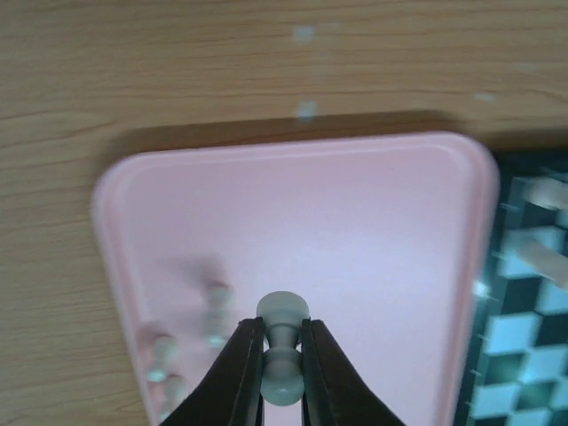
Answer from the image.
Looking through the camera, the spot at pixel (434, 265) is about 0.225 m away.
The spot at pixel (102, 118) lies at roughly 0.176 m from the camera.
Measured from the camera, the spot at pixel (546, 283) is 0.222 m away.
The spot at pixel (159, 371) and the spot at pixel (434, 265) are 0.184 m apart.
